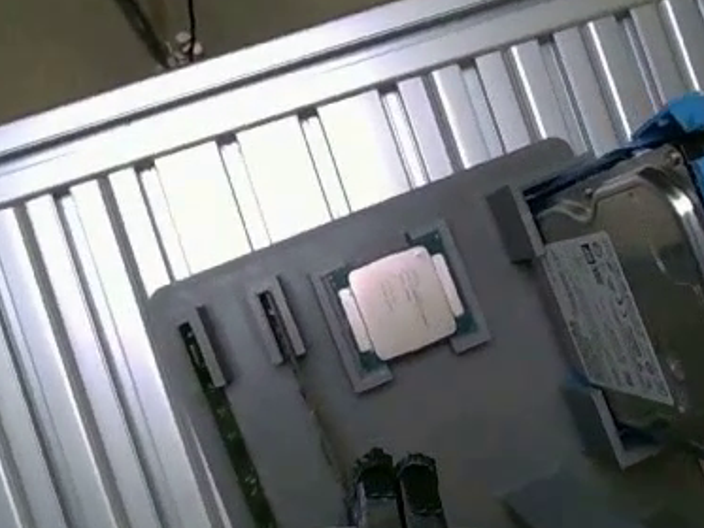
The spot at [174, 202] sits 339 mm from the camera.
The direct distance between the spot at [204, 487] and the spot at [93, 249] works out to 119 mm.
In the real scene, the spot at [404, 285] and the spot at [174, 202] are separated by 112 mm, point to point.
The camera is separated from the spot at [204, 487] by 331 mm.
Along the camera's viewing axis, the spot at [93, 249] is 336 mm out.
